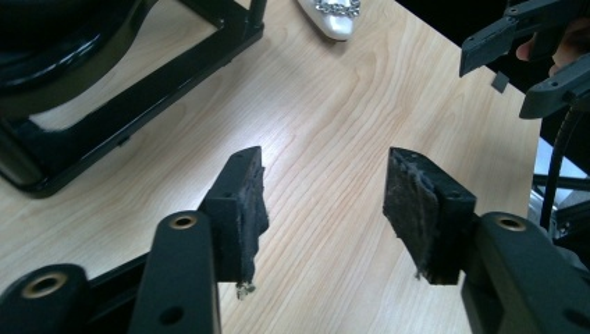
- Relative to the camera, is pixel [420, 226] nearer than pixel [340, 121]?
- yes
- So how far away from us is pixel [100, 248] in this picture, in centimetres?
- 19.8 cm
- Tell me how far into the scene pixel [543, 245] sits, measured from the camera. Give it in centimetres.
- 6.3 cm
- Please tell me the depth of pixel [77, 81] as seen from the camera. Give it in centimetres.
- 14.3 cm
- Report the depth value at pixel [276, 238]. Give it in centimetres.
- 23.8 cm
